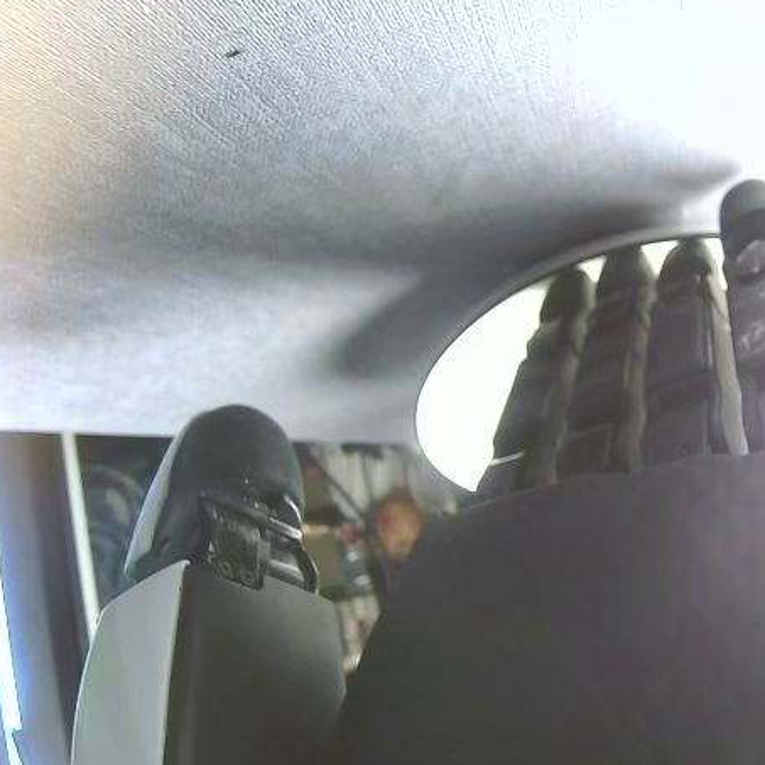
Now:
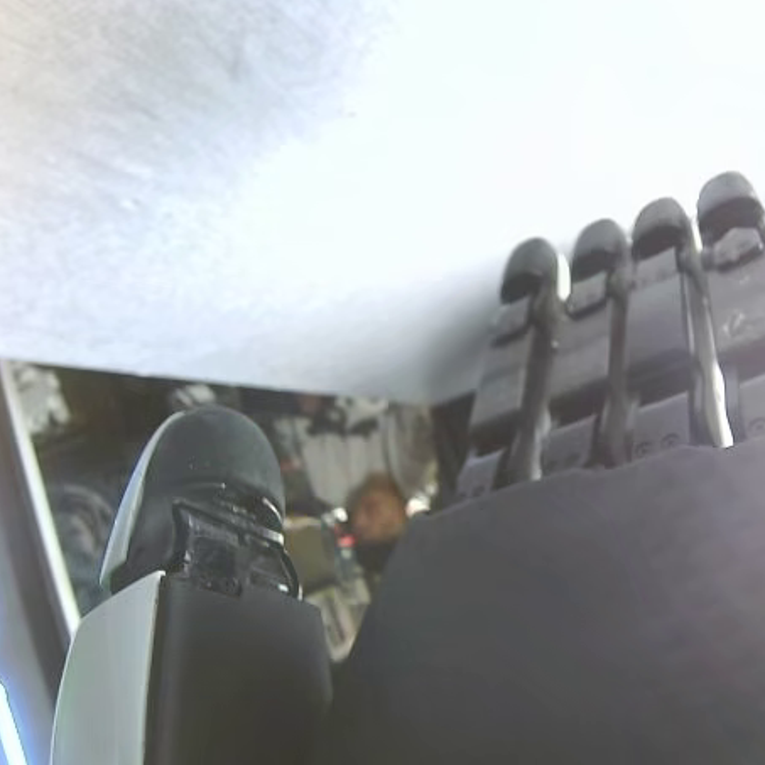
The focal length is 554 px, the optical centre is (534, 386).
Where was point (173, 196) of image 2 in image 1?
[311, 306]
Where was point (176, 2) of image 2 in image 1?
[399, 129]
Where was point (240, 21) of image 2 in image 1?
[464, 148]
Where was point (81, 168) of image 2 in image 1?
[220, 283]
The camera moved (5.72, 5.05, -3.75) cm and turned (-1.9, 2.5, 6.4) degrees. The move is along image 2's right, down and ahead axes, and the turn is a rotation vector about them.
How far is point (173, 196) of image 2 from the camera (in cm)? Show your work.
In image 1: (311, 306)
Lens distortion: small
Corrected for the turn = (311, 306) rotated by (1.9, -2.5, -6.4) degrees = (272, 313)
Shift in y = 313 - 196 = 117 px
Pixels from centre = 313 - 386 = -73 px
Depth = (focal length * move down - pixels from centre * move ahead) / shift = (554 * 5.05 - (-73) * (-3.75)) / 117 = (2797.7 - 273.75) / 117 = 2523.95 / 117 = 21.6 cm
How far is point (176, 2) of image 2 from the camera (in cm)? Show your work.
In image 1: (399, 129)
Lens distortion: small
Corrected for the turn = (399, 129) rotated by (1.9, -2.5, -6.4) degrees = (341, 121)
Shift in x = 341 - 176 = 165 px
Pixels from centre = 341 - 534 = -193 px
Depth = (focal length * move right - pixels from centre * move ahead) / shift = (554 * 5.72 - (-193) * (-3.75)) / 165 = (3168.88 - 723.75) / 165 = 2445.13 / 165 = 14.8 cm
